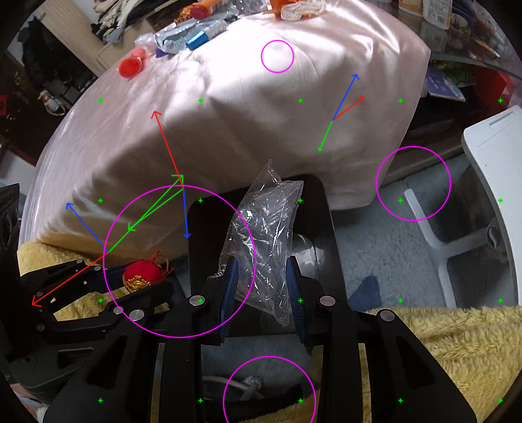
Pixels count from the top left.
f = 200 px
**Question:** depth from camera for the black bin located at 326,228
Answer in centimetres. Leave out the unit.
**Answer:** 23.2

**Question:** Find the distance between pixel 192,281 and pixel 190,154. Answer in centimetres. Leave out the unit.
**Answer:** 17.4

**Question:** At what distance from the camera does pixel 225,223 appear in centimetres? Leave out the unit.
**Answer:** 26.9

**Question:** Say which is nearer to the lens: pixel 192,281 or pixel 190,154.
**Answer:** pixel 190,154

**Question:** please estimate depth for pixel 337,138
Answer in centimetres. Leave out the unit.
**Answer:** 18.7

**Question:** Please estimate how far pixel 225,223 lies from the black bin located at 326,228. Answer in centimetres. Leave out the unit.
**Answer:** 13.2

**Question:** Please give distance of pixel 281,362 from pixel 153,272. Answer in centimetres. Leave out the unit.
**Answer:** 41.9

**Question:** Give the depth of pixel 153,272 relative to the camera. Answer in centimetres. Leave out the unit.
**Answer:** 13.5

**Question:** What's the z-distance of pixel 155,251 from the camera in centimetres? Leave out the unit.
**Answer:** 32.9

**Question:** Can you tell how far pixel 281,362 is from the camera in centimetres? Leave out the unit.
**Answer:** 38.2

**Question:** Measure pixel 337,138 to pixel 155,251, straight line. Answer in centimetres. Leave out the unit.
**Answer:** 33.9

